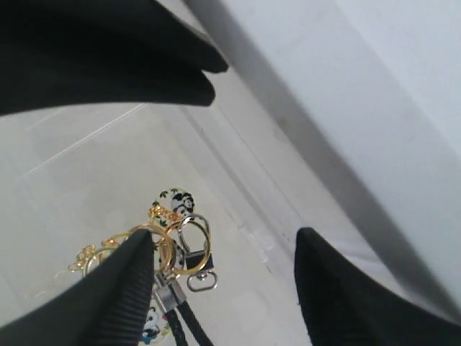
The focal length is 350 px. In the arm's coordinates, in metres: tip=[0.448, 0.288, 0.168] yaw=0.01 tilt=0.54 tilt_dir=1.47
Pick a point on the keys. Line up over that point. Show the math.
Keys: pixel (169, 246)
Where the gripper would land: (215, 240)
Gap right in the picture ≈ -0.026 m
Gap up in the picture ≈ -0.004 m
Picture right, in the arm's axes = (cos(yaw), sin(yaw)) = (cos(0.01), sin(0.01)) = (1.000, 0.010)
Picture up, in the arm's axes = (-sin(yaw), cos(yaw)) = (-0.010, 1.000)
Move = gap right × picture right + gap up × picture up = -0.026 × (1.000, 0.010) + (-0.004) × (-0.010, 1.000) = (-0.026, -0.004) m
Goal = tip + move = (0.448, 0.288) + (-0.026, -0.004) = (0.422, 0.284) m
Distance to move = √((-0.026)² + (-0.004)²) = 0.026 m
Lined up to begin with (within 0.02 m)? 0.026 ≥ 0.02, so no
